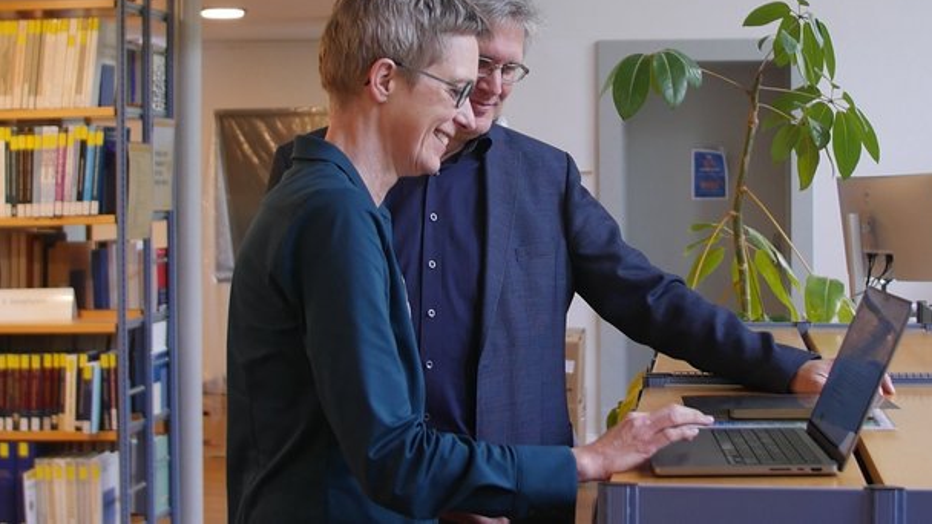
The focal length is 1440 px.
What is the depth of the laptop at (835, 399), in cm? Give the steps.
Opposite edges: (672, 477), (903, 297)
Actual size ≈ 34.8 cm
Size in the image = √((903 - 672)² + (477 - 297)²) = 293 px
Distance = focal length × actual size / size in the image = 1440 × 34.8 / 293 = 171.0 cm
